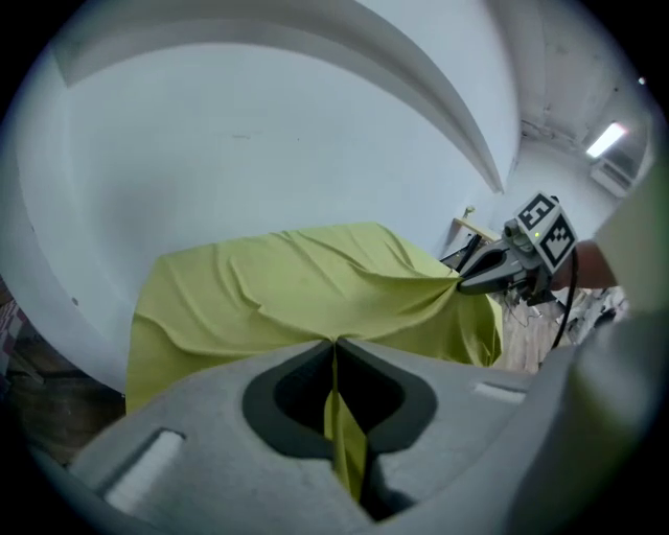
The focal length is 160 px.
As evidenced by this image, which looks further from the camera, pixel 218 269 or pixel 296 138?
pixel 296 138

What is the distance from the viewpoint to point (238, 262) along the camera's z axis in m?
0.328

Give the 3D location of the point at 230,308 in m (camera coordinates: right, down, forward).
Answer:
(-0.174, 0.073, 0.232)

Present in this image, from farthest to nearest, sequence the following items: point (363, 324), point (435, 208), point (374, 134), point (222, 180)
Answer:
point (435, 208)
point (374, 134)
point (222, 180)
point (363, 324)

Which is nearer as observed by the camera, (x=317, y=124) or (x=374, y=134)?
(x=317, y=124)

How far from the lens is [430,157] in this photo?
2.409ft

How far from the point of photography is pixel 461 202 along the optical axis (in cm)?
130.8

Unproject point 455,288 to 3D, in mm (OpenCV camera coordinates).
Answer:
(187, 37, 209)

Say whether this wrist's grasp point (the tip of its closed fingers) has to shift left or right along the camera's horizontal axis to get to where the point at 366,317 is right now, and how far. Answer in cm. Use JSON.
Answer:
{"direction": "right", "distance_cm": 4.5}

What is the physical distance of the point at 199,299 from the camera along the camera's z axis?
0.229m

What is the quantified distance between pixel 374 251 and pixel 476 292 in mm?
310

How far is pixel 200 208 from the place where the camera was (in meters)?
0.373

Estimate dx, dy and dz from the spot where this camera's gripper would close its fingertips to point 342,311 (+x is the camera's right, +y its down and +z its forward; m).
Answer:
(0.005, 0.027, 0.153)

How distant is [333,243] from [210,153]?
1.458ft

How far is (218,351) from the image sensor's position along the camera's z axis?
0.562 feet

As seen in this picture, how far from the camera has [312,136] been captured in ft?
1.392

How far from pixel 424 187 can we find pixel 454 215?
0.838 metres

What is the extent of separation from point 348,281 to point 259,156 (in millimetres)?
442

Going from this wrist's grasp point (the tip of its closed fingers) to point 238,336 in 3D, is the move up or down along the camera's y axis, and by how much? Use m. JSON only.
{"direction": "down", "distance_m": 0.053}

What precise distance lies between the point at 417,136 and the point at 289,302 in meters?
0.937

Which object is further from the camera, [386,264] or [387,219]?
[387,219]

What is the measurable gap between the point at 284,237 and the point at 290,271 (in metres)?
0.162

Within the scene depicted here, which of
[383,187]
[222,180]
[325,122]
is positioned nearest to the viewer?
[222,180]

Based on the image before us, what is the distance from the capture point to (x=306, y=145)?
43.7 centimetres

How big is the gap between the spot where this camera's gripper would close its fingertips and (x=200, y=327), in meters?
0.233

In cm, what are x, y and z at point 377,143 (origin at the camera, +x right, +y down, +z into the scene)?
(17.9, -50.5, 54.7)

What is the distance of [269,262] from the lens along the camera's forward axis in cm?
34.7
